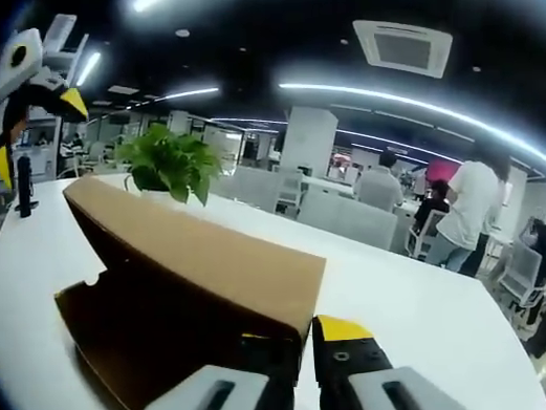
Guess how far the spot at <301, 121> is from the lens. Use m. 4.94
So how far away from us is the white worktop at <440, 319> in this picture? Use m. 0.38
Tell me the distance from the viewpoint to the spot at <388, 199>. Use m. 2.41
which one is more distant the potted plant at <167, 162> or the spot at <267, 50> spot at <267, 50>
